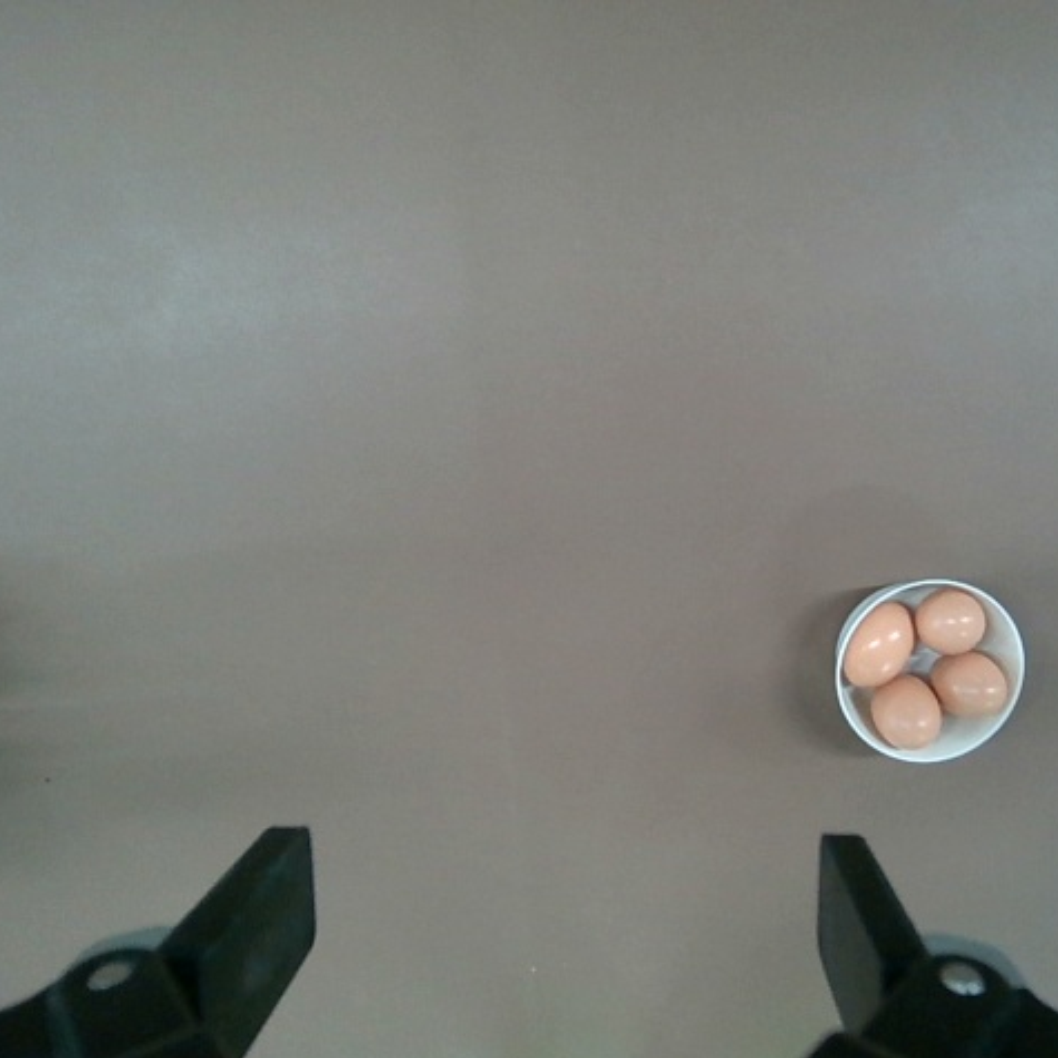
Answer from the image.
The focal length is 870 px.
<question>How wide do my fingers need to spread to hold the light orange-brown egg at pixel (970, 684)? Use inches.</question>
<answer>1.6 inches</answer>
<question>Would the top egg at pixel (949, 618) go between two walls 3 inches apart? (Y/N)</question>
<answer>Y</answer>
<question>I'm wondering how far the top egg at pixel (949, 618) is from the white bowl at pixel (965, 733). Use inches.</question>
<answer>3.1 inches</answer>
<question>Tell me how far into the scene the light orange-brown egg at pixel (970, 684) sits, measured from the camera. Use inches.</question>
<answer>21.1 inches</answer>
